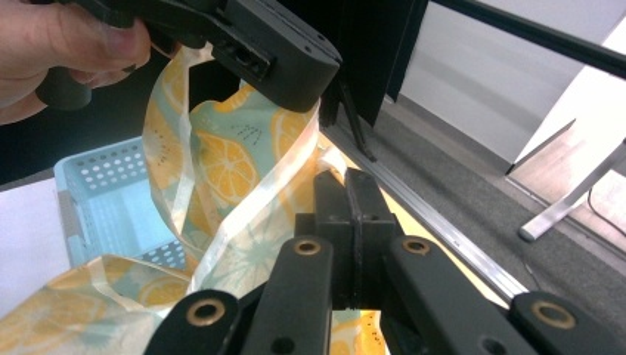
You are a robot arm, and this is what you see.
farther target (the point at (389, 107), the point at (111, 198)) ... The point at (389, 107)
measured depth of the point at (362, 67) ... 151.1 cm
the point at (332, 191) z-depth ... 9.7 cm
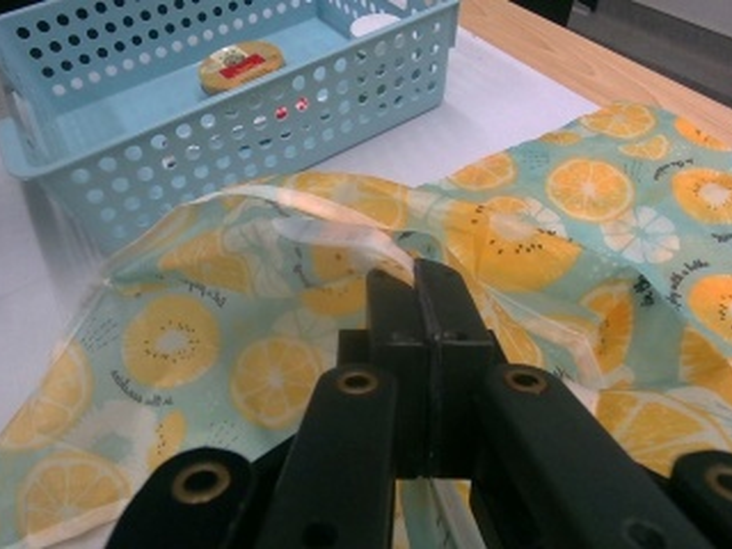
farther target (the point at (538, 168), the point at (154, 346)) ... The point at (538, 168)
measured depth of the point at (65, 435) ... 22.9 cm
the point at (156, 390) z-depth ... 23.9 cm
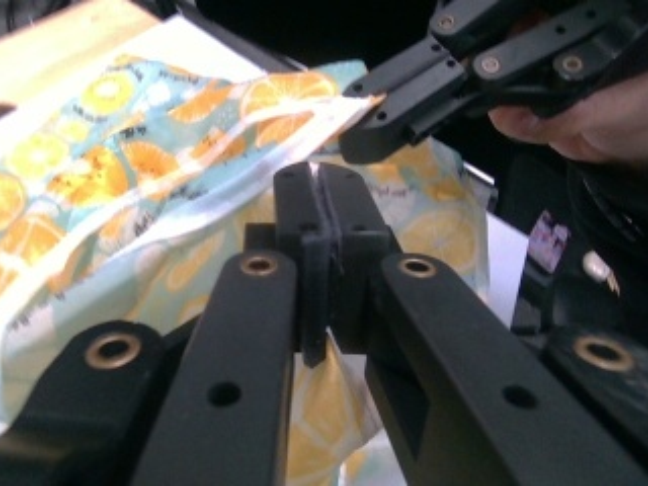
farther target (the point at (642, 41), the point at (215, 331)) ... The point at (642, 41)
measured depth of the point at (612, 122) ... 20.2 cm
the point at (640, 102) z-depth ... 19.5 cm
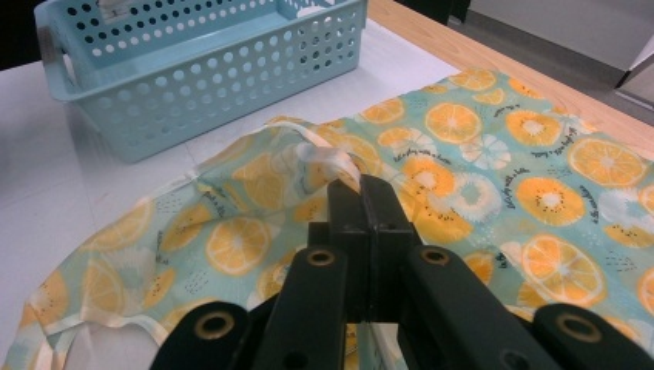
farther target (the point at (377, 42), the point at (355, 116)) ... The point at (377, 42)
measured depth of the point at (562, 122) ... 30.0 cm
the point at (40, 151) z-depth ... 32.8 cm
